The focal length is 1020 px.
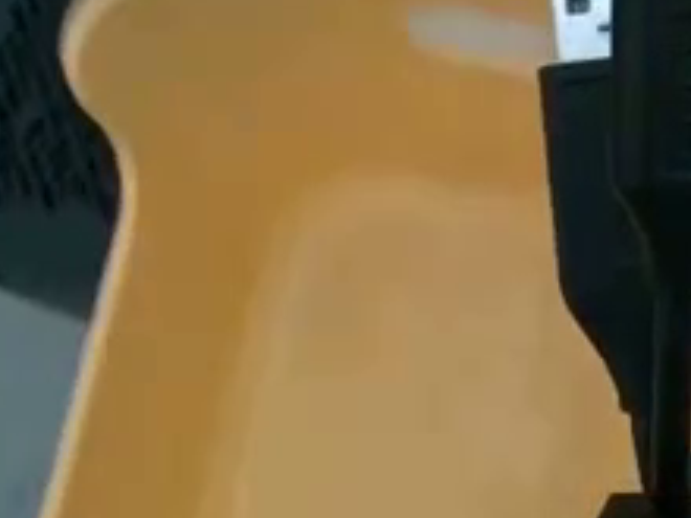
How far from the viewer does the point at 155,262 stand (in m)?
0.197

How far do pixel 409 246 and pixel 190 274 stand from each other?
0.050 m

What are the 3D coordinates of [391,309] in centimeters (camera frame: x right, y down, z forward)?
(1.1, 1.1, 22.9)

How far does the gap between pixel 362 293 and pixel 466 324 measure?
0.079ft

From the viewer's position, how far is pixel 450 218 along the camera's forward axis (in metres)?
0.227

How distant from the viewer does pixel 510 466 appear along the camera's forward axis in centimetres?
21.5

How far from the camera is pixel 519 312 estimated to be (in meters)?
0.223

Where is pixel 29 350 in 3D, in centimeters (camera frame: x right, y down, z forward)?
(-26.8, 8.3, 96.5)

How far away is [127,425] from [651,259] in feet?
0.400

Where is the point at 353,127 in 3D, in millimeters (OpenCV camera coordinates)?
(3, -26, 208)

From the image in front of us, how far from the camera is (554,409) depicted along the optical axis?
8.50 inches

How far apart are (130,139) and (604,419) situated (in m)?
0.109

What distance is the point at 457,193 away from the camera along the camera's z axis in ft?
0.733

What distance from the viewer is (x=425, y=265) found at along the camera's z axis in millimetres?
229

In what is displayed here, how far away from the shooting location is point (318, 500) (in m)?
0.223

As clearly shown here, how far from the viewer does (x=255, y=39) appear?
0.186m

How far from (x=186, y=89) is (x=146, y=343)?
0.047m
